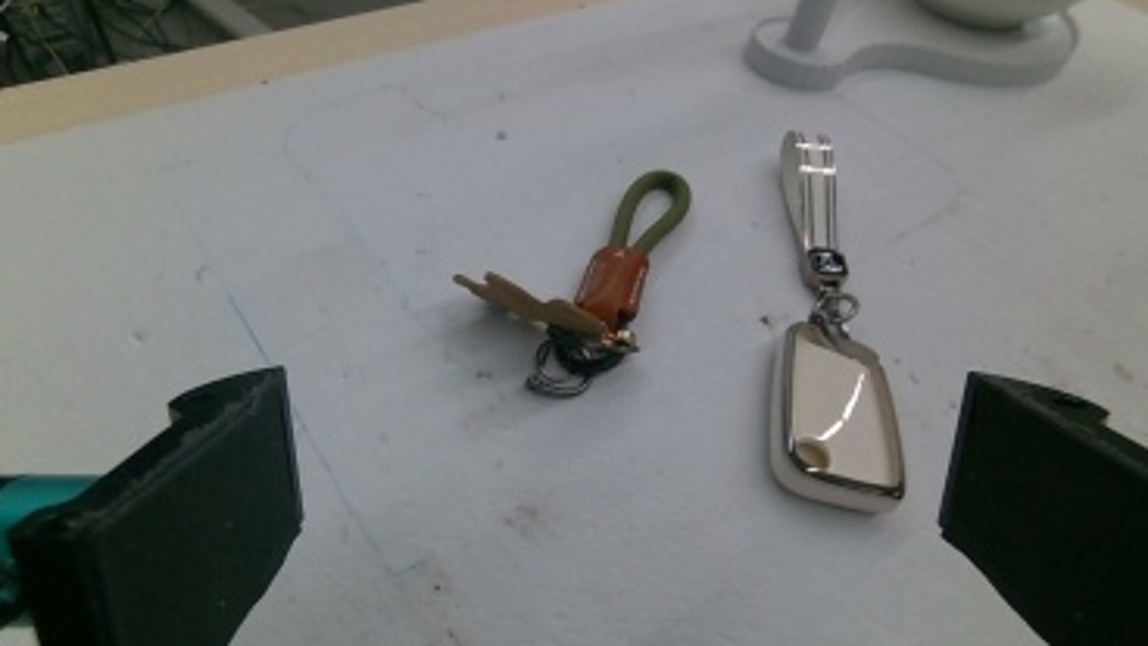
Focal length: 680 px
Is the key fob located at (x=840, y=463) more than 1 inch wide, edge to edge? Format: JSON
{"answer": true}

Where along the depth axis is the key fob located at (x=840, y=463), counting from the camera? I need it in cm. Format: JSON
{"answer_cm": 21.1}

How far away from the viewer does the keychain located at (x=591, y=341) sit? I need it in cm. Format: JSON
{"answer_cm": 23.7}

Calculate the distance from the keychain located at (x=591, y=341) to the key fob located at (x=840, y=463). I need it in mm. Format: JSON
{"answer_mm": 90}

